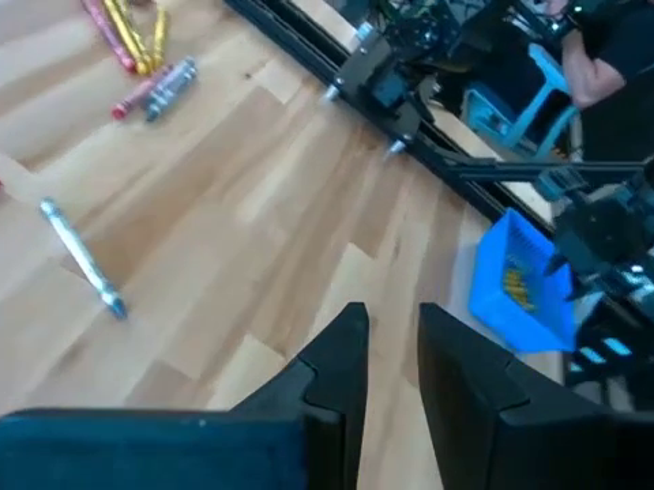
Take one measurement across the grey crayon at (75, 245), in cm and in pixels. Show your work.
Physical size ≈ 9.4 cm
Opposite edges: (43, 199), (125, 318)
Size in the image = √((125 − 43)² + (318 − 199)²) = 145 px
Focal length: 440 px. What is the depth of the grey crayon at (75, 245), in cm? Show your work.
Depth = focal length × physical size ÷ size in the image = 440 × 9.4 ÷ 145 = 28.5 cm
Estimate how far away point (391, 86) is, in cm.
53.7
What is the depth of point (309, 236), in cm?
41.1
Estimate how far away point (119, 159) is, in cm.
33.5
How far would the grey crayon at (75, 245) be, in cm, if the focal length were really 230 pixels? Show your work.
Depth = focal length × physical size ÷ size in the image = 230 × 9.4 ÷ 145 = 14.9 cm
